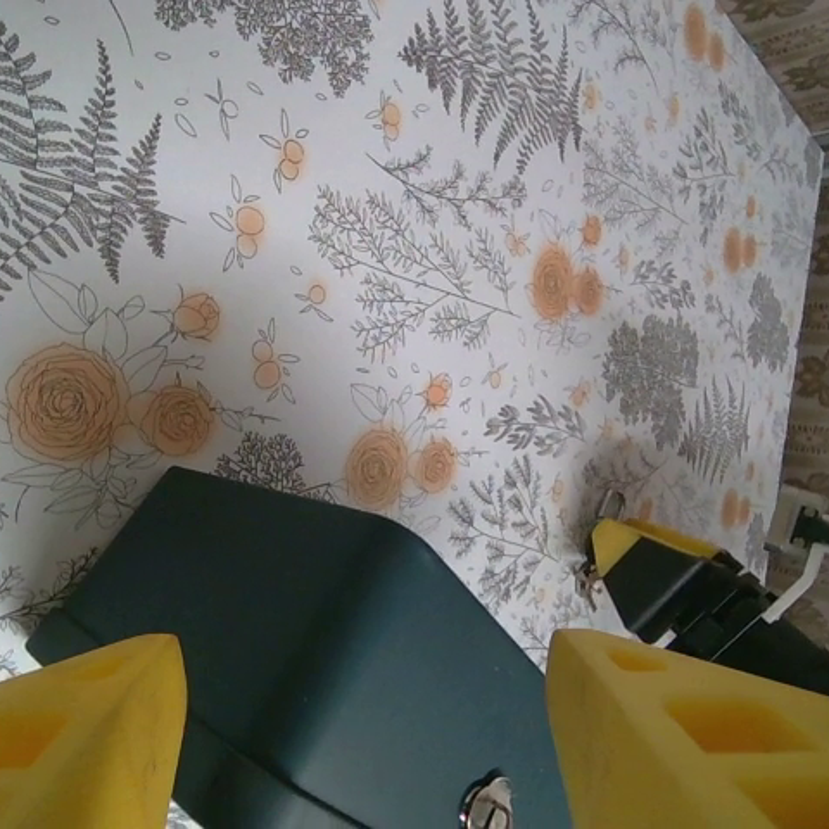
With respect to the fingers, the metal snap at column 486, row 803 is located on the right.
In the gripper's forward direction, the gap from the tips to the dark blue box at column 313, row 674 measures 36 millimetres.
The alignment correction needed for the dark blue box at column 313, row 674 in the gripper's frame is 10 millimetres to the left and 41 millimetres down.
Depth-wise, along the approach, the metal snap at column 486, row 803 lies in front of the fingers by 49 millimetres.
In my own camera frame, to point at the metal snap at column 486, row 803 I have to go down.
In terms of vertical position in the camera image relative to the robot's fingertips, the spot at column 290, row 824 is further down.
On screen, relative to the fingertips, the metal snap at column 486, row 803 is lower.
